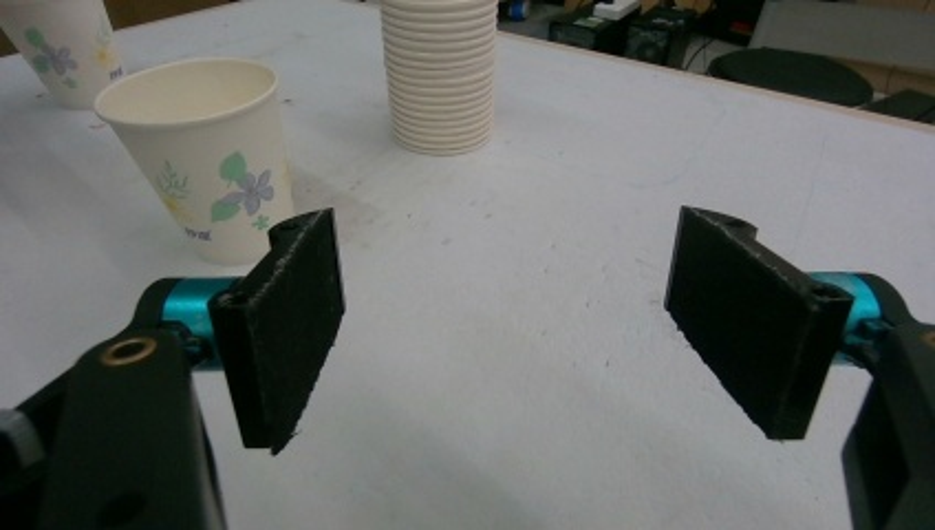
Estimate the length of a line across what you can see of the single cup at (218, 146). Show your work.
Actual size ~ 6.4 cm
Edges: (157, 191), (277, 104)
Size in pixels = sqrt((277 - 157)**2 + (191 - 104)**2) = 148 px
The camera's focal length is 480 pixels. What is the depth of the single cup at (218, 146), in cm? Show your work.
Depth = focal length * actual size / size in pixels = 480 * 6.4 / 148 = 20.8 cm
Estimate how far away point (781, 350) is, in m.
0.08
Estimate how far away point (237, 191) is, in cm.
21.3
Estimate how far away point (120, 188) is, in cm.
29.1
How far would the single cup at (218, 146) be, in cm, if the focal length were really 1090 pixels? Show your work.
Depth = focal length * actual size / size in pixels = 1090 * 6.4 / 148 = 47.1 cm
